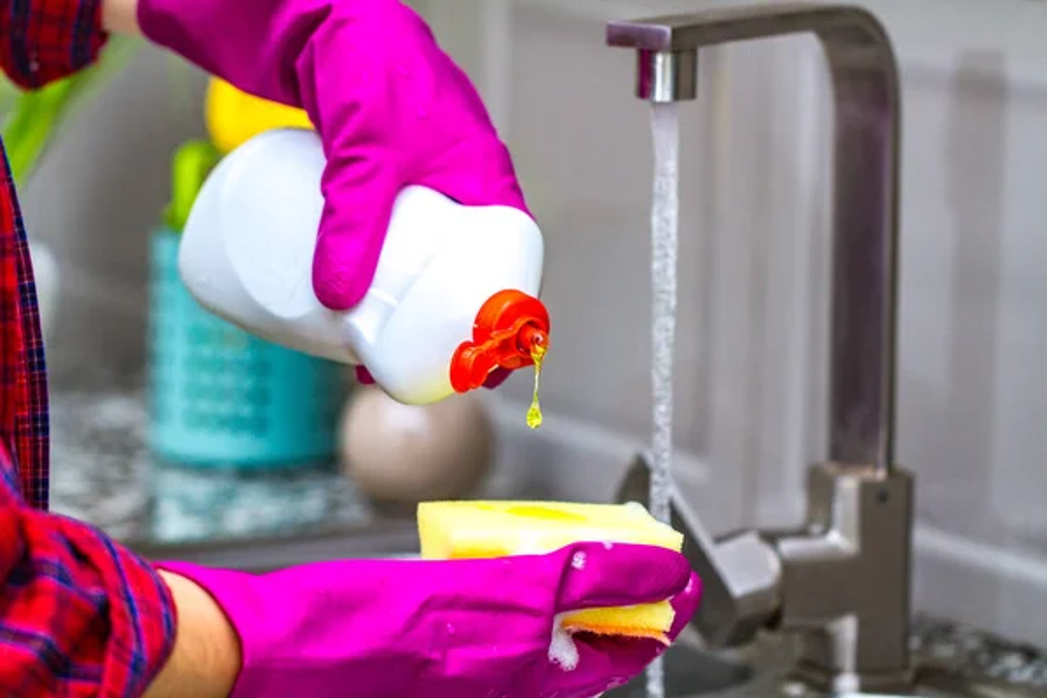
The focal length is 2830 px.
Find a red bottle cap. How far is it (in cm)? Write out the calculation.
Position in the image: (501, 339)
Opposite edges: (451, 386), (540, 301)
Apparent size = sqrt((540 - 451)^2 + (386 - 301)^2) = 123 px
Physical size: about 5.7 cm
Depth = focal length * physical size / apparent size = 2830 * 5.7 / 123 = 131.1 cm
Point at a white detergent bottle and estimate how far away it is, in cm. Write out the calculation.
Position in the image: (409, 297)
Opposite edges: (189, 217), (548, 332)
Apparent size = sqrt((548 - 189)^2 + (332 - 217)^2) = 377 px
Physical size: about 18.0 cm
Depth = focal length * physical size / apparent size = 2830 * 18.0 / 377 = 135.1 cm
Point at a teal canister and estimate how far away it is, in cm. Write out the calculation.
Position in the image: (229, 369)
Opposite edges: (177, 156), (274, 466)
Apparent size = sqrt((274 - 177)^2 + (466 - 156)^2) = 325 px
Physical size: about 25.3 cm
Depth = focal length * physical size / apparent size = 2830 * 25.3 / 325 = 220.3 cm
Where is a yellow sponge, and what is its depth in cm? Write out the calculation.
Position in the image: (548, 536)
Opposite edges: (419, 508), (670, 606)
Apparent size = sqrt((670 - 419)^2 + (606 - 508)^2) = 269 px
Physical size: about 12.8 cm
Depth = focal length * physical size / apparent size = 2830 * 12.8 / 269 = 134.7 cm
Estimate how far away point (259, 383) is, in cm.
217.7
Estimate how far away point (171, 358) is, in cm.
220.3
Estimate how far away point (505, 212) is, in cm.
134.9
